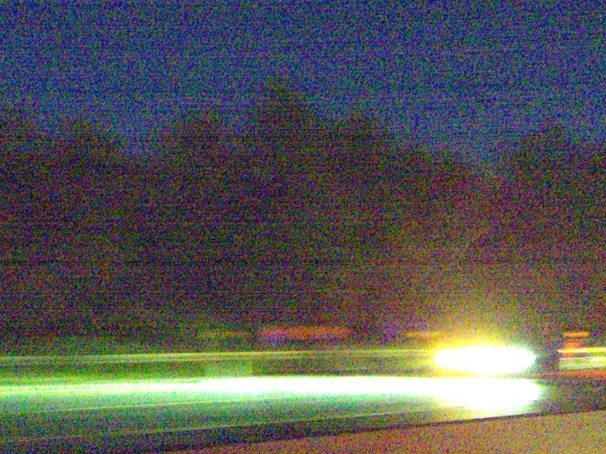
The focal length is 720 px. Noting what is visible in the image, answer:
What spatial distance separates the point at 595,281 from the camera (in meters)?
51.5

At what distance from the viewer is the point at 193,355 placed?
25761mm

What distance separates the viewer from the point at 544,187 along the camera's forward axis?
185 ft

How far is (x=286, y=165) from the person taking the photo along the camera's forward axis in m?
41.0

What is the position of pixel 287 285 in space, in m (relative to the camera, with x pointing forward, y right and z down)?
(34.20, -0.77, 2.61)

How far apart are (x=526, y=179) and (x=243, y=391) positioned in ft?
126

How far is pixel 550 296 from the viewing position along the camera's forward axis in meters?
46.7

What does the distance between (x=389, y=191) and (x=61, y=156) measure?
17.0 metres

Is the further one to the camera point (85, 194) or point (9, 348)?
point (85, 194)

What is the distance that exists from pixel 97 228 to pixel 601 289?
33290 mm

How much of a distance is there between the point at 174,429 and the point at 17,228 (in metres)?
20.2

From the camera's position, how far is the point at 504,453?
5.20 metres

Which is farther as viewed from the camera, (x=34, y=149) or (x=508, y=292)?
(x=508, y=292)

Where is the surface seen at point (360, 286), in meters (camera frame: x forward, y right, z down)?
(39.55, 2.89, 3.04)

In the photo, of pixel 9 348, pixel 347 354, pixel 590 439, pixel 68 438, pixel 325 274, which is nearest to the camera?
pixel 590 439

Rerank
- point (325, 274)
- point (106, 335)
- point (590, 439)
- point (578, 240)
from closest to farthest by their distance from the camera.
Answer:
point (590, 439) < point (106, 335) < point (325, 274) < point (578, 240)

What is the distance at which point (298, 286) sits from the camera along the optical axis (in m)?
35.9

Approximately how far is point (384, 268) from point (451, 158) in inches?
544

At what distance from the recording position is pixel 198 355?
85.0 ft

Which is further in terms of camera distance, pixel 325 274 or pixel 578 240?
pixel 578 240

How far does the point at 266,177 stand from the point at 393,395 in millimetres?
25017

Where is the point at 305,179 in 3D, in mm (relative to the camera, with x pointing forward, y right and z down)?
(41700, 0, -2462)

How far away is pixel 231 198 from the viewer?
38258 millimetres
